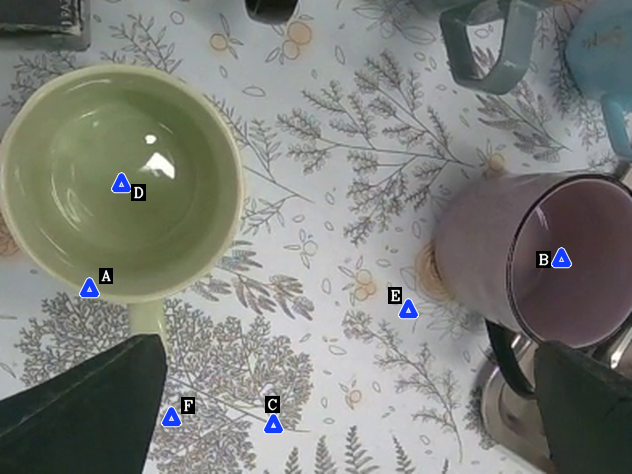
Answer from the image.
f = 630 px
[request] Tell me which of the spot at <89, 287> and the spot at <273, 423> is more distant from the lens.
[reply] The spot at <273, 423>
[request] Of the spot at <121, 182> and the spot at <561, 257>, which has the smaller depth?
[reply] The spot at <121, 182>
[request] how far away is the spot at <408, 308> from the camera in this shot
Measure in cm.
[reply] 37.6 cm
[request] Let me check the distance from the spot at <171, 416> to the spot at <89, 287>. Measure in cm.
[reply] 12.7 cm
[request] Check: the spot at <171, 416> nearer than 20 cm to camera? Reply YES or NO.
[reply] NO
